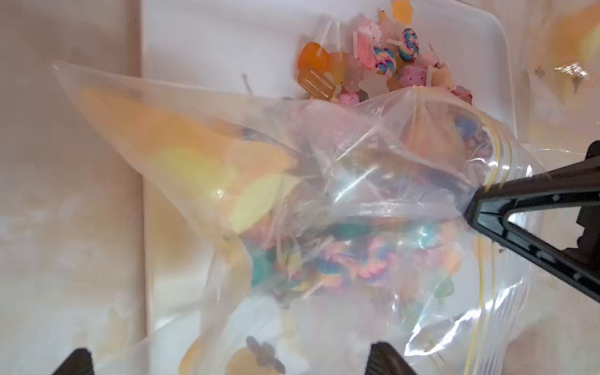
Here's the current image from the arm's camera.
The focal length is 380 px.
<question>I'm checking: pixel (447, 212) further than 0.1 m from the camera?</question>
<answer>Yes</answer>
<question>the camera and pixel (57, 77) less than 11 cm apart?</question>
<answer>No</answer>
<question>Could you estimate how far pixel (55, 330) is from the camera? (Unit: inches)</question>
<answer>~6.4 in</answer>
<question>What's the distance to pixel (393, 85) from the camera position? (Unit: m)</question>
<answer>~0.288 m</answer>
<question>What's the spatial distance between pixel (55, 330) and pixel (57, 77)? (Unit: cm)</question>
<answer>~11.2 cm</answer>
